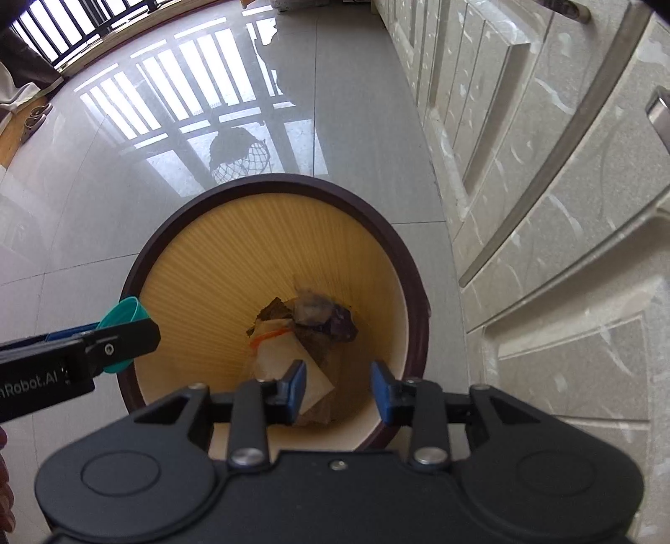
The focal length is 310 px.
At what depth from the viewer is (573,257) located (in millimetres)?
146

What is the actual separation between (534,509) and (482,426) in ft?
0.108

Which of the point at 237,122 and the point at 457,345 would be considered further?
the point at 237,122

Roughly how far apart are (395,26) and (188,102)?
1.936 ft

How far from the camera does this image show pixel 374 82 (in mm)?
631

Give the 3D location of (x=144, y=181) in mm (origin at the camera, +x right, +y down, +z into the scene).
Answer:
(-479, -264, 608)

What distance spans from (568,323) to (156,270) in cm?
32.0

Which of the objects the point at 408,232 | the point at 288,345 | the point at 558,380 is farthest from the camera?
the point at 408,232

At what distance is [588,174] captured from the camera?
0.392 feet

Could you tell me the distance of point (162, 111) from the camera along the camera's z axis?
2.278ft

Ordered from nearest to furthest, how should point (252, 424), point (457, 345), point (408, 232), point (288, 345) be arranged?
point (252, 424) < point (288, 345) < point (457, 345) < point (408, 232)

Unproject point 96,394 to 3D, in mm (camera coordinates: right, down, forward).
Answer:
(-495, 209, 456)

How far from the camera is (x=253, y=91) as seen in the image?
66.5 cm

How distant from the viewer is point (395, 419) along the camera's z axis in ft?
0.304

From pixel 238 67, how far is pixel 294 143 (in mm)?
447

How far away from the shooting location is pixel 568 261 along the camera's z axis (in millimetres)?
152

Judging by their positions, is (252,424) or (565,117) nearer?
(252,424)

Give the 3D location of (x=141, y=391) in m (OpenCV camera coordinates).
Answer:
(-0.164, 0.082, 0.205)

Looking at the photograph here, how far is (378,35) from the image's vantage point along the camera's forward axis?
0.710 meters

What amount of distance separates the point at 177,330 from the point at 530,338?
321 millimetres

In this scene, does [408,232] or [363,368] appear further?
[408,232]

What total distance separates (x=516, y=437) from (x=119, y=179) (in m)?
0.903

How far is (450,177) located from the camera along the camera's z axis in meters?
0.373
